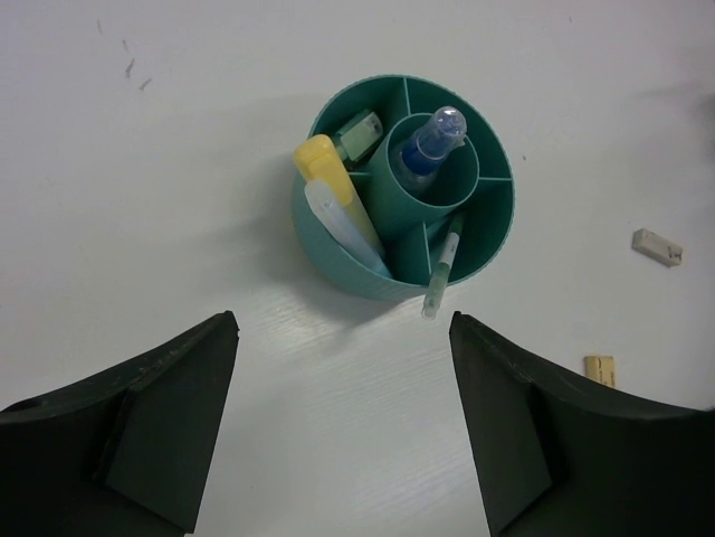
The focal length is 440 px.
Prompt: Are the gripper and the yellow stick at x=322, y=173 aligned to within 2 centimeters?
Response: no

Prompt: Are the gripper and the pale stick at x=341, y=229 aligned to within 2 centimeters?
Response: no

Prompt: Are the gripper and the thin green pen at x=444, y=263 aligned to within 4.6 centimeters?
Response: no

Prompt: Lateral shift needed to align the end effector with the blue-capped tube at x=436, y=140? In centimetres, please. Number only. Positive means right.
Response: 4.7

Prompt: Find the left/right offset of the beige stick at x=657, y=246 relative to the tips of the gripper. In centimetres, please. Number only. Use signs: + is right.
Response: 31.8

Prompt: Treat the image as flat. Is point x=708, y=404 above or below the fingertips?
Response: below

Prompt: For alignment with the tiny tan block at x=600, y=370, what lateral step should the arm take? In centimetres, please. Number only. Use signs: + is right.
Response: 22.6

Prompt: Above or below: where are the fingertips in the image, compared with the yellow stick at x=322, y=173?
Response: below

